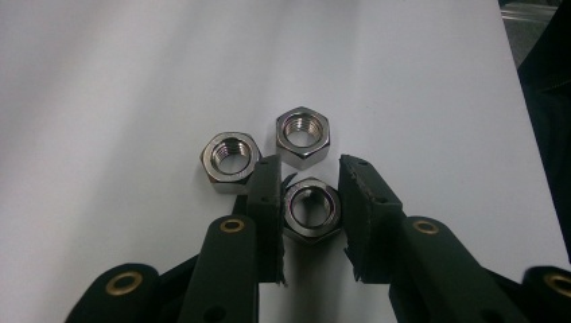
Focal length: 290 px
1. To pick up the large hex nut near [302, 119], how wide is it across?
2.0 cm
